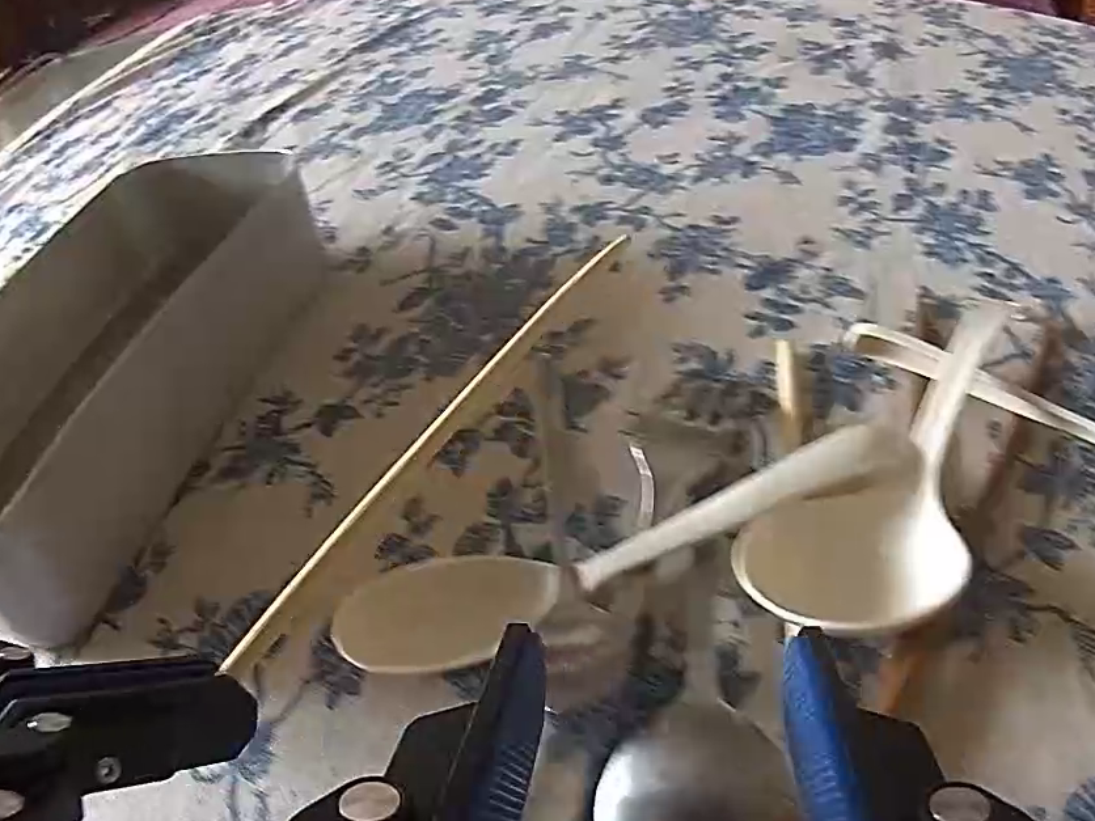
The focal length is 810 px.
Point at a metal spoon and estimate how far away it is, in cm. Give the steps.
Position in the image: (693, 802)
Endpoints: (601, 776), (757, 725)
Span in pixels = √((757 − 601)² + (776 − 725)²) = 164 px
True span ≈ 3.6 cm
Depth = focal length × true span ÷ span in pixels = 810 × 3.6 ÷ 164 = 17.8 cm
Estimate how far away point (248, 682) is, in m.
0.197
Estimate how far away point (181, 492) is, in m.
0.243
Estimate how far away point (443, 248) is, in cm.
32.5
